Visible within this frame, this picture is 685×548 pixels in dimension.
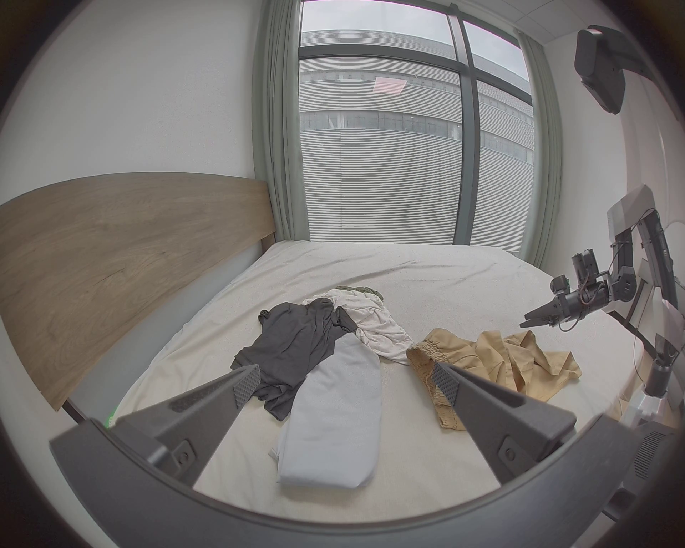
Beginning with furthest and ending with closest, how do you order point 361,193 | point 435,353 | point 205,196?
point 361,193
point 205,196
point 435,353

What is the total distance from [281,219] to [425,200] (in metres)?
1.197

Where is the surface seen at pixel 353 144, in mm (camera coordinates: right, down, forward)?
(88, -1028, 1283)

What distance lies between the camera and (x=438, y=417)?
0.264m

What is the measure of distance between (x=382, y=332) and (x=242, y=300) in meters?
0.496

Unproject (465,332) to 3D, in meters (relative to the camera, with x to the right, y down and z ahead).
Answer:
(0.365, 0.176, 0.473)

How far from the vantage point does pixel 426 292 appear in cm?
68.9

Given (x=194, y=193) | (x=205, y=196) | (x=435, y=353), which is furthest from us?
(x=205, y=196)

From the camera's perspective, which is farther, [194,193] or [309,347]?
[194,193]

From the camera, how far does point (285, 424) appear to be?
24.1 cm

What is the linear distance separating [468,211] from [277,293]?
1590 millimetres

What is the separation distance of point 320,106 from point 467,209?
148.9cm

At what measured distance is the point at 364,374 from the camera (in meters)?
0.366

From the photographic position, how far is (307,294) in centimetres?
67.4

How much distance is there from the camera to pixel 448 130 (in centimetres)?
118.6

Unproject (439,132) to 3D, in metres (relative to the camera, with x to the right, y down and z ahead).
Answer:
(0.813, -1.184, 1.205)

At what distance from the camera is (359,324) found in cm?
48.1

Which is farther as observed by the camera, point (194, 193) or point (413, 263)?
point (413, 263)

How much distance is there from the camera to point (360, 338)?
445mm

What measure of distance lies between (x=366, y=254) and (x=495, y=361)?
0.913 m

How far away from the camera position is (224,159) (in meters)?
0.805

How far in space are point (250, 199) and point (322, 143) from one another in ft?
2.476

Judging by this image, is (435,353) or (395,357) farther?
(395,357)
